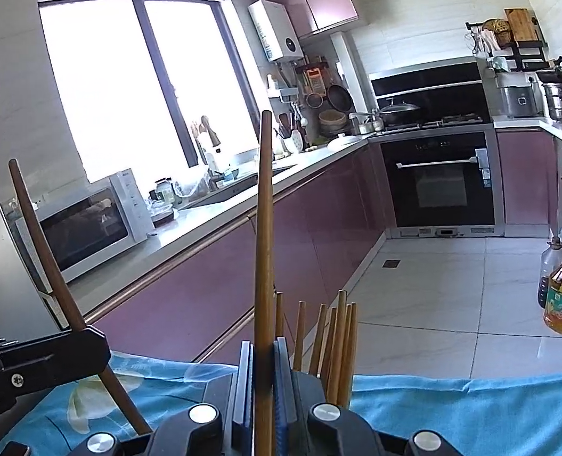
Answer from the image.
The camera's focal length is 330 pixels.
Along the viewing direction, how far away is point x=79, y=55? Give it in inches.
50.8 in

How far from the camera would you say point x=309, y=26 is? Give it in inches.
93.7 in

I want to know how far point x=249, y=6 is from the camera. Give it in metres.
2.246 m

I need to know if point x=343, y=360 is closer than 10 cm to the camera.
no

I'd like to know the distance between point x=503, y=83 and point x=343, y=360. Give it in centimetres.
271.7 cm

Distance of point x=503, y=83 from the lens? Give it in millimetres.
1915 mm

